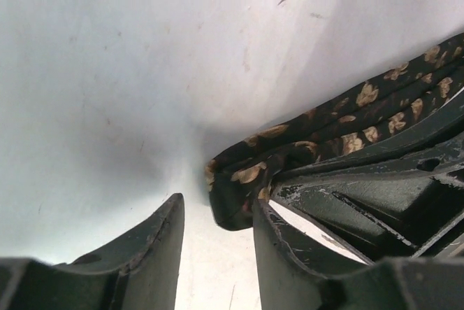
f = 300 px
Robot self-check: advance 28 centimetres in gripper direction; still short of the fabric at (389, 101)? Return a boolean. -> false
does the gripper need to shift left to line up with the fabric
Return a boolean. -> false
